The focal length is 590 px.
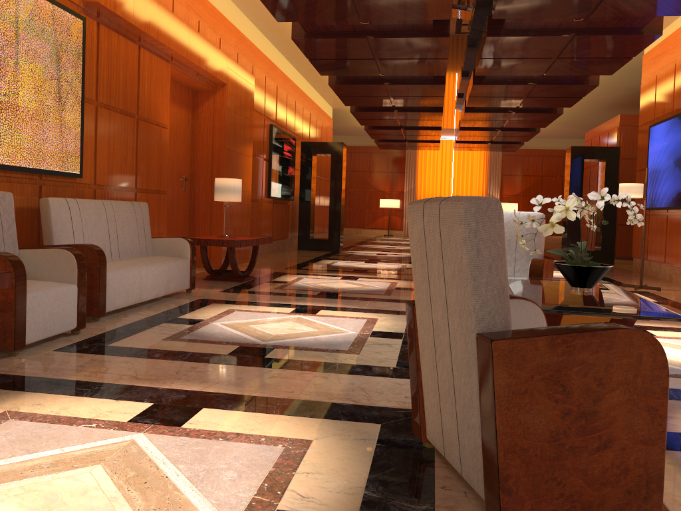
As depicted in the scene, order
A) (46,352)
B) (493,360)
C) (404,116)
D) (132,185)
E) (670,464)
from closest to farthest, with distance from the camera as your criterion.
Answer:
1. (493,360)
2. (670,464)
3. (46,352)
4. (132,185)
5. (404,116)

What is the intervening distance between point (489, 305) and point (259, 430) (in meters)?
1.21

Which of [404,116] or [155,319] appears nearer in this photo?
[155,319]

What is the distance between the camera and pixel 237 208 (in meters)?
9.41

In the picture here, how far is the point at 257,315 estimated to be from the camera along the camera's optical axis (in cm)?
504

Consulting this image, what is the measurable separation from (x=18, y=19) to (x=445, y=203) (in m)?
4.17

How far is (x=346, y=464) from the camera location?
211 cm

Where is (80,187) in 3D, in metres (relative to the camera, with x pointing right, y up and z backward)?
(-2.43, 0.41, -5.51)

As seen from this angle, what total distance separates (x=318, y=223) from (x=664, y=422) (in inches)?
597

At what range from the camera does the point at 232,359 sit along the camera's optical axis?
11.6ft

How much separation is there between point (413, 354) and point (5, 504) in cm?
141

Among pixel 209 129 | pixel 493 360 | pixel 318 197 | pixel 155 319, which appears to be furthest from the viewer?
pixel 318 197

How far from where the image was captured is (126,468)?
202 centimetres

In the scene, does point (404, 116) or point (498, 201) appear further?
point (404, 116)

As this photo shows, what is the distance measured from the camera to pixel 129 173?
633 centimetres

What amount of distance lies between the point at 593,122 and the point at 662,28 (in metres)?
12.8

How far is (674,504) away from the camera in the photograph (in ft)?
6.24

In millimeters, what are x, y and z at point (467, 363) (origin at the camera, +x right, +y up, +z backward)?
(381, -396, -1771)

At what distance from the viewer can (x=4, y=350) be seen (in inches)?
139

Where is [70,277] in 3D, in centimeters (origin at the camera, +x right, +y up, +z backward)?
(-181, -30, -396)

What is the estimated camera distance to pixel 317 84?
1524 cm

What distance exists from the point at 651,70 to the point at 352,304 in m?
7.92

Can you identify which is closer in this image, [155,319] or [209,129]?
[155,319]
